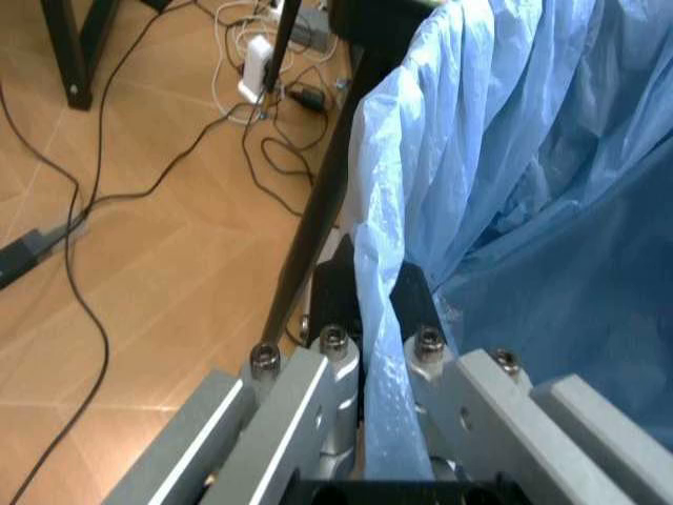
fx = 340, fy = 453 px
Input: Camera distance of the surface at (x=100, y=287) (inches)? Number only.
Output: 31.9
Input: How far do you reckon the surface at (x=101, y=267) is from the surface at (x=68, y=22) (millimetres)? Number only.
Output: 472
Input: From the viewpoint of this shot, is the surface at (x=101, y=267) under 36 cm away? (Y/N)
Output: N
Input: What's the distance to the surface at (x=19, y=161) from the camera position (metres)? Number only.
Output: 0.874
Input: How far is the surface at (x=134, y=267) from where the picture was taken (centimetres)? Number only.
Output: 85.5
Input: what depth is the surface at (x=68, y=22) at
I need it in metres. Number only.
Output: 0.847
